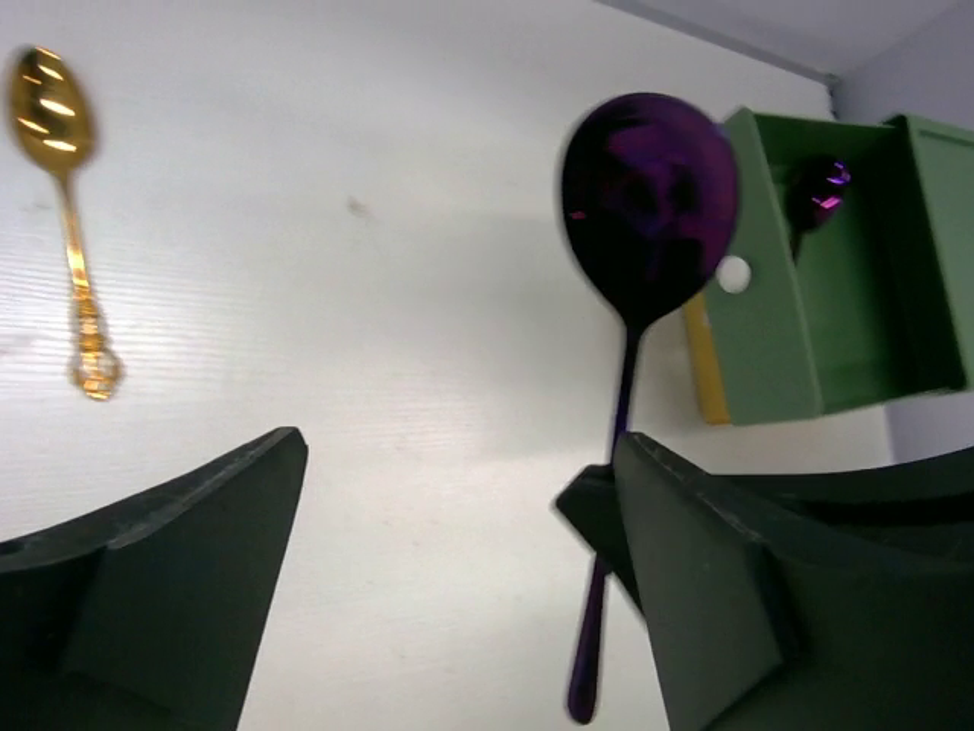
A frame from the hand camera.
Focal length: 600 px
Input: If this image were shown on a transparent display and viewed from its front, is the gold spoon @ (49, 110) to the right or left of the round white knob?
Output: left
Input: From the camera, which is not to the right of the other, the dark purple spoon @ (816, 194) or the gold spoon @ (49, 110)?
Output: the gold spoon
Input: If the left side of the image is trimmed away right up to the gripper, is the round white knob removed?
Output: no
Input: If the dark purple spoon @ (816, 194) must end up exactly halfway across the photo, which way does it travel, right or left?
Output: left
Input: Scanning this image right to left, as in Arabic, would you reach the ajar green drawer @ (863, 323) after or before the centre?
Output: before
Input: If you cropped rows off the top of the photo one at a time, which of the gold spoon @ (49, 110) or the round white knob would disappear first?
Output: the gold spoon
